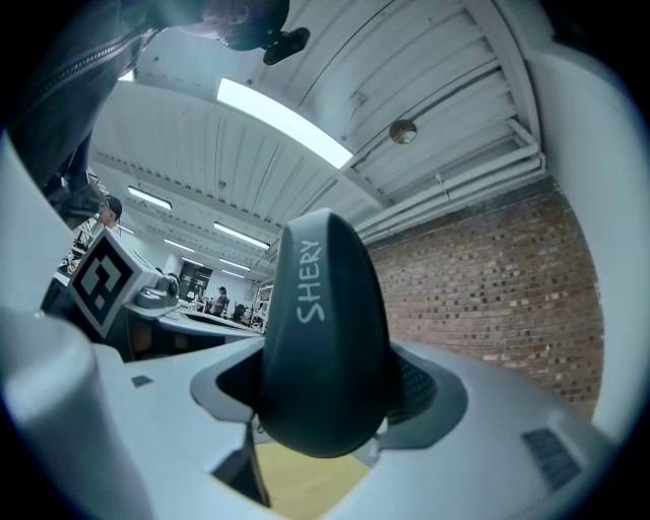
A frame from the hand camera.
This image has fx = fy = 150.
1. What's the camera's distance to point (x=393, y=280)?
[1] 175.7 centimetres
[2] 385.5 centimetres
[1]
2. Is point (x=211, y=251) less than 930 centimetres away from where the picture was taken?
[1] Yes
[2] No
[1]
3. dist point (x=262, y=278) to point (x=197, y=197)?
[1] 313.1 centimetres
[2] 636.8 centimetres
[1]
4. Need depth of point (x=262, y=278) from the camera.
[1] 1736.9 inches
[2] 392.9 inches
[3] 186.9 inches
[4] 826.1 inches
[3]
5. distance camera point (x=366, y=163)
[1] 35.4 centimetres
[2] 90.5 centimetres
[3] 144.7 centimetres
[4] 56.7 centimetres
[3]
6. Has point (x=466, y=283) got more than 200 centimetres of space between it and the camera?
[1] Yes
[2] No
[2]
